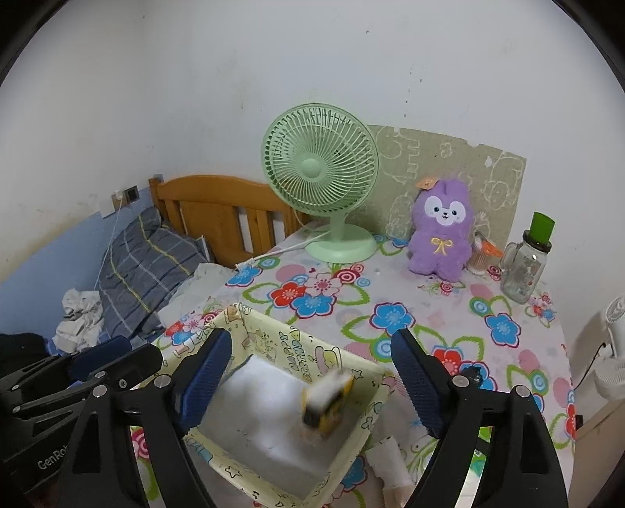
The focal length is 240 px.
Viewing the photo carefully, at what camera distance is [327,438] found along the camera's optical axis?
0.216 metres

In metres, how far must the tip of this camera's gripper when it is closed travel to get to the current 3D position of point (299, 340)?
0.116

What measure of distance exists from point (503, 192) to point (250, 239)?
2.741ft

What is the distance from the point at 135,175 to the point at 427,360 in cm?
149.6

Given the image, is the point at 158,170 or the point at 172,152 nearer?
the point at 172,152

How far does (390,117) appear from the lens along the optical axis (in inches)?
18.16

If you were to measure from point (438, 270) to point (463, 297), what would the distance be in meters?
0.080

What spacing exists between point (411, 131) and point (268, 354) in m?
0.537

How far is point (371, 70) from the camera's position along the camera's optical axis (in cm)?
41.1

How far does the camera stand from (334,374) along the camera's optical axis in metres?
0.198

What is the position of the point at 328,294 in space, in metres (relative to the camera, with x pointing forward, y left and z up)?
(0.436, -0.033, -0.049)

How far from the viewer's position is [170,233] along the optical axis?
970mm

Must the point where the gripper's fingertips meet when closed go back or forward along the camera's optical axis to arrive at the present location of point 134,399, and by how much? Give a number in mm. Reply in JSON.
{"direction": "back", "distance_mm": 71}

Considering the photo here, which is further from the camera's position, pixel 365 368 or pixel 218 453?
pixel 365 368

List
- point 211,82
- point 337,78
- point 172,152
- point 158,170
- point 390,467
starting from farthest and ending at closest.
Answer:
point 158,170
point 172,152
point 211,82
point 337,78
point 390,467

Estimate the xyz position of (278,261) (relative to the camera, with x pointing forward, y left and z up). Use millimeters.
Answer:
(537, 71, 14)

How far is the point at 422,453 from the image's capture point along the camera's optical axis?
0.190 metres

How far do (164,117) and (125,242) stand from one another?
24.40 inches

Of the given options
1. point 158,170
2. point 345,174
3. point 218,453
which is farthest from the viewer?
point 158,170

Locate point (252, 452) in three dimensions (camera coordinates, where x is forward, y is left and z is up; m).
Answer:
(0.201, 0.064, -0.202)

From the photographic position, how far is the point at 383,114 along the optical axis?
1.525ft

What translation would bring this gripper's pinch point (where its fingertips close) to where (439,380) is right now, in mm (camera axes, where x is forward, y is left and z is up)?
(-58, -46, -4)

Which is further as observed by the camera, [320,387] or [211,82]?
[211,82]

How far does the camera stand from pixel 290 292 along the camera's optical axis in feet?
1.460

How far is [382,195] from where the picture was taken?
57.8 centimetres

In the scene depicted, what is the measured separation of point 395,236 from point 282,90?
519 mm

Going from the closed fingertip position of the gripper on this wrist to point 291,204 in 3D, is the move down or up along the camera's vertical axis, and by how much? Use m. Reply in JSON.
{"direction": "up", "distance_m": 0.163}
